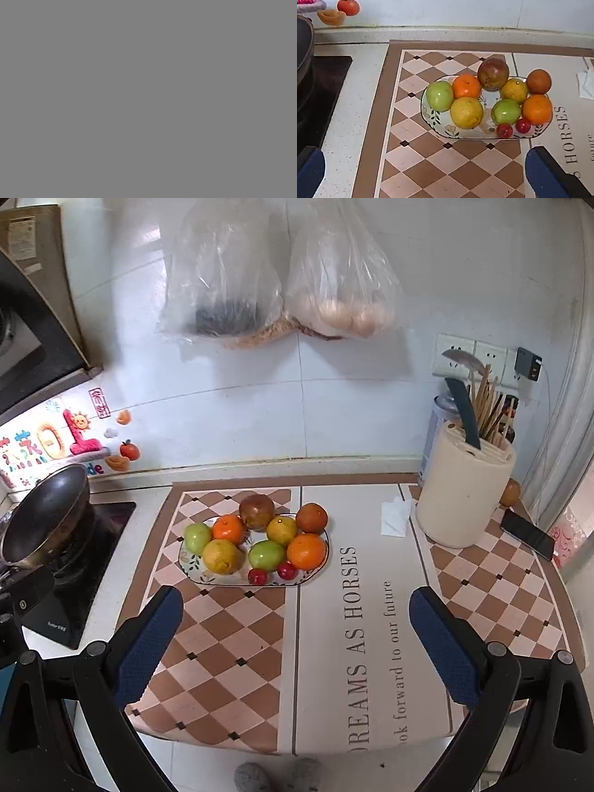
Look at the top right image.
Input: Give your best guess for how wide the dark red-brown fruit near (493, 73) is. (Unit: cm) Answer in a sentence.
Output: The dark red-brown fruit near (493, 73) has a width of 6.8 cm.
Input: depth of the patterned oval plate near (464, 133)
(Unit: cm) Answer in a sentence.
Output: Along the camera's viewing axis, the patterned oval plate near (464, 133) is 46.9 cm out.
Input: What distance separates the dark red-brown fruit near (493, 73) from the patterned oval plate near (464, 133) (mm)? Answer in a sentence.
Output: The vector from the dark red-brown fruit near (493, 73) to the patterned oval plate near (464, 133) has a length of 134 mm.
